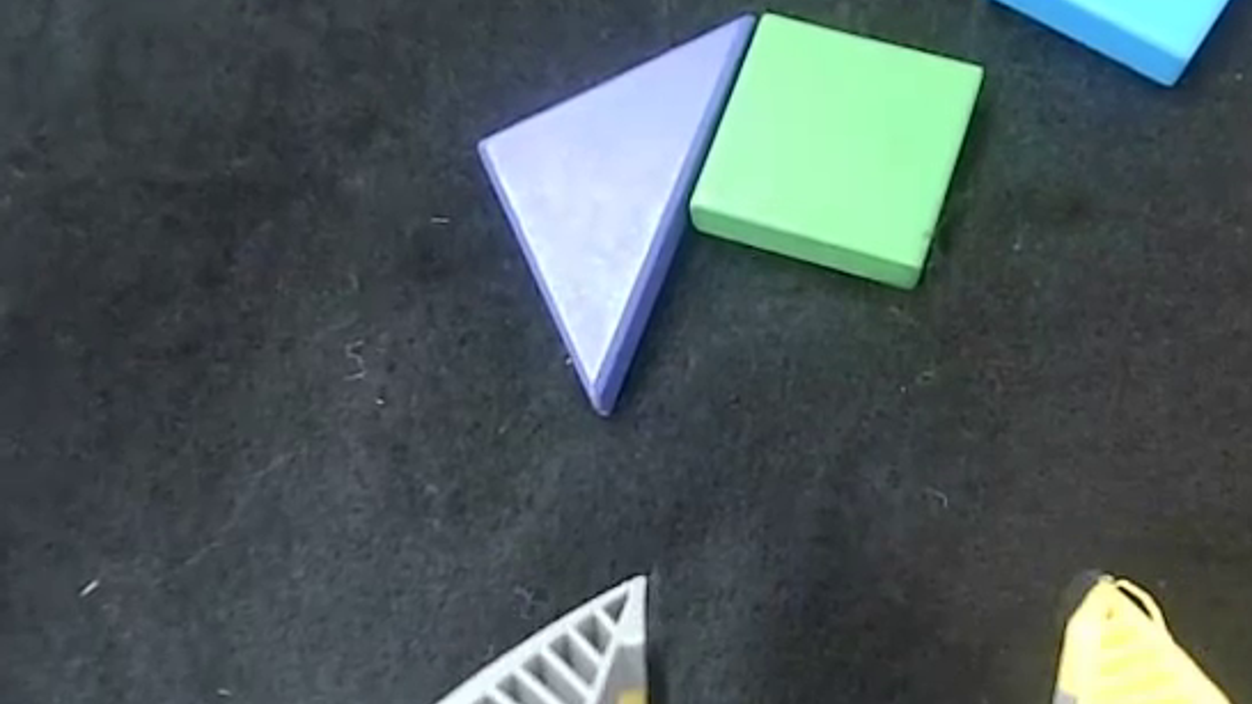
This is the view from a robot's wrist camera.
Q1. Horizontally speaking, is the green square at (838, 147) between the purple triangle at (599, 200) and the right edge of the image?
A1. yes

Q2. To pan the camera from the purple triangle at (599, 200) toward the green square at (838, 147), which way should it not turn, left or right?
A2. left

